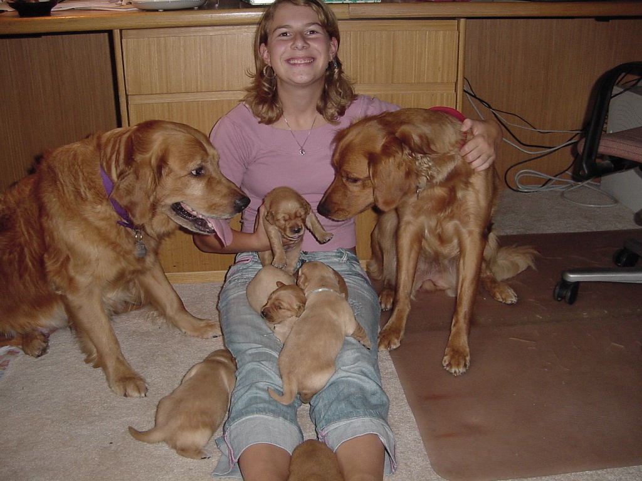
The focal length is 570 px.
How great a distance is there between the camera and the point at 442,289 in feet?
9.25

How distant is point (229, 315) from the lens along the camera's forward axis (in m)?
2.17

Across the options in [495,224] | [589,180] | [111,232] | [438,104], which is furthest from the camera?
[589,180]

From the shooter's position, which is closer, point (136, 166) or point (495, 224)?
point (136, 166)

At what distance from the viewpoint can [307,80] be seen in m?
2.24

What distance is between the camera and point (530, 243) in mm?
3305

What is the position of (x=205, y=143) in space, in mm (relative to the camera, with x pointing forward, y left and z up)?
(2084, 417, 353)

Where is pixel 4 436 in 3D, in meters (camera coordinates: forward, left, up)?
(1.89, 1.04, -0.65)

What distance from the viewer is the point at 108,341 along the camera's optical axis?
2154 mm

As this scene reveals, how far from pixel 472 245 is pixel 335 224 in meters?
0.60

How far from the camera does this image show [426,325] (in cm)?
252

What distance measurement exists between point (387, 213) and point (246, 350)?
1.01 m

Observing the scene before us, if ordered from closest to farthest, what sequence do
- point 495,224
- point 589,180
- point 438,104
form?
point 438,104
point 495,224
point 589,180

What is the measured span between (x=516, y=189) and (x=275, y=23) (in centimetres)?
260

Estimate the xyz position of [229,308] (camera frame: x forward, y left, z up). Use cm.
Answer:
(221, 35, -26)

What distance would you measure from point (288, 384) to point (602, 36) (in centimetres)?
355

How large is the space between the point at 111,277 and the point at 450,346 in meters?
1.31

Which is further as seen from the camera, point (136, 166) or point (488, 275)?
point (488, 275)

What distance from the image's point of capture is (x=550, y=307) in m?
2.62

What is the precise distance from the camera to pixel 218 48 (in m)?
2.57

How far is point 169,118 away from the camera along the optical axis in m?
2.67

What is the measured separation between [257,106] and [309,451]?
4.72 feet
